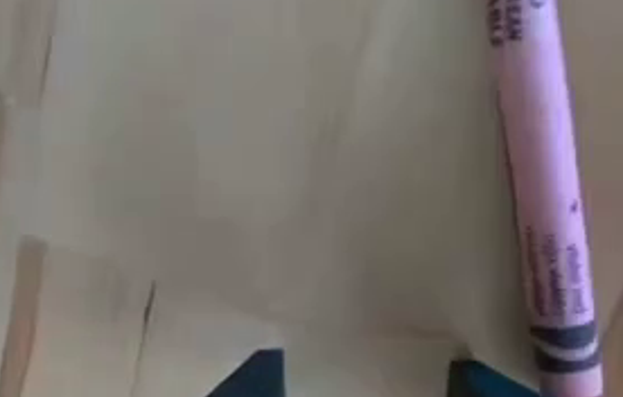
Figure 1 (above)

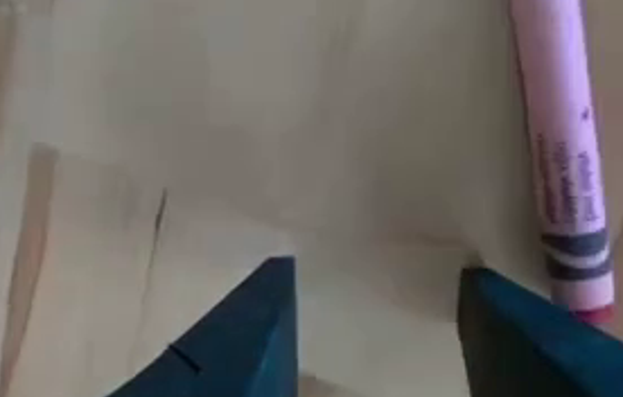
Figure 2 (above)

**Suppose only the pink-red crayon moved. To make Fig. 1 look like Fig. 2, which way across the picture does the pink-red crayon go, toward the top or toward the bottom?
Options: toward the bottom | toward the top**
toward the top

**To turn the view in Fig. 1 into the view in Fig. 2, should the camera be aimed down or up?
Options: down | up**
down

